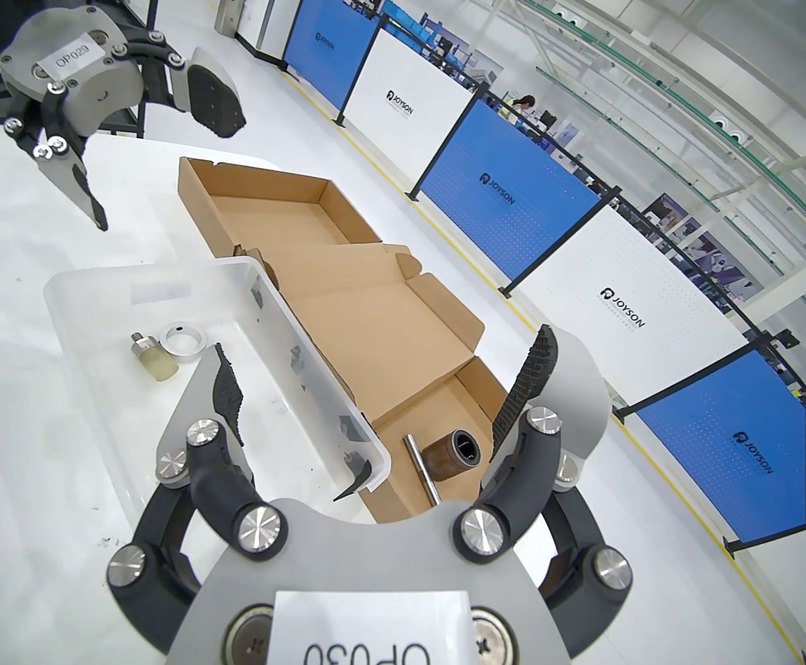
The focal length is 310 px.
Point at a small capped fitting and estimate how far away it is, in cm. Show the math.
Location: (154, 360)
Edge pixels: (131, 335), (172, 376)
Span in pixels = √((172 − 131)² + (376 − 335)²) = 58 px
Actual span ≈ 6.0 cm
Depth = focal length × actual span ÷ span in pixels = 310 × 6.0 ÷ 58 = 32.1 cm
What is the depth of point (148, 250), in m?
0.42
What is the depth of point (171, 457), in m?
0.08
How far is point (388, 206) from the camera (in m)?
2.67
